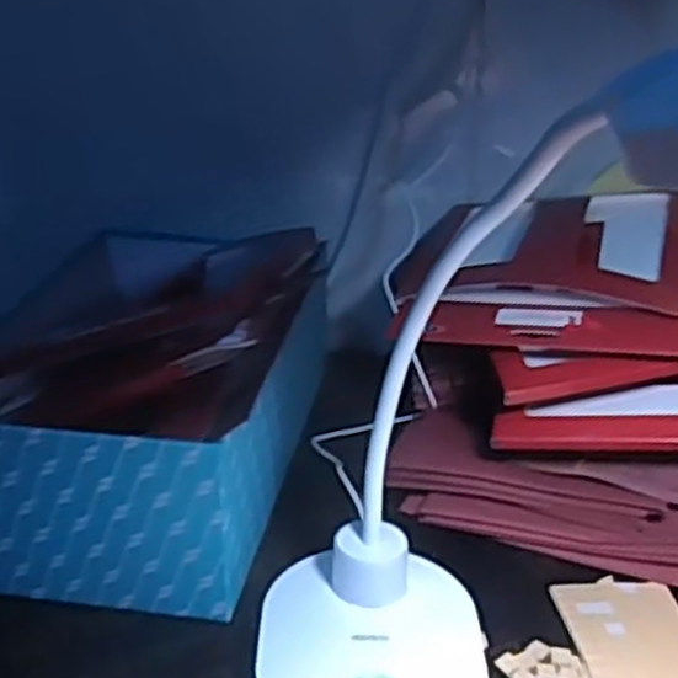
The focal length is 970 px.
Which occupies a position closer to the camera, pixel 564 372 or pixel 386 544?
pixel 386 544

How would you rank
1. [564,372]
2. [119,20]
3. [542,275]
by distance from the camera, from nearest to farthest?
[564,372], [542,275], [119,20]

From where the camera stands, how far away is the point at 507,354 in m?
0.63

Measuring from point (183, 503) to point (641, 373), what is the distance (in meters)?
0.30

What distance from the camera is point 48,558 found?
0.56 m

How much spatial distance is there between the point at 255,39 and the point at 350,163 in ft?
0.46

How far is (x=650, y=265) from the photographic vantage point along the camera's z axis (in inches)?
26.37

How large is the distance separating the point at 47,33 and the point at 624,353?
54.1cm

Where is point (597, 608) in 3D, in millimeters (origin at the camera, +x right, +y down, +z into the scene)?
(152, 159, 569)

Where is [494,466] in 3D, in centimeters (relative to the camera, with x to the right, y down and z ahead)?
(10.7, 8.9, 66.8)

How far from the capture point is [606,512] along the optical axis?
0.63 metres

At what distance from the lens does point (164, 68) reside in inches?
33.98

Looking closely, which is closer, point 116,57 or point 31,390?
point 31,390

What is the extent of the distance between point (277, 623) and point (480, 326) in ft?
0.79

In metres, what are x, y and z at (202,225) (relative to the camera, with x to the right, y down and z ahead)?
(-0.125, -0.103, 0.882)

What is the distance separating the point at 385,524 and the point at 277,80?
500mm

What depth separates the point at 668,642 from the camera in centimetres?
54.2

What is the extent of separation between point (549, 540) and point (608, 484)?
59mm

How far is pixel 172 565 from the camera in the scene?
21.61 inches

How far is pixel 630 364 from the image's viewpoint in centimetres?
62.2

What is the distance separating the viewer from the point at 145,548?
0.55 metres

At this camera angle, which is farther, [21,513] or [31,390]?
[31,390]

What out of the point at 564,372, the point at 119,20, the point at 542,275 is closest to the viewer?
the point at 564,372
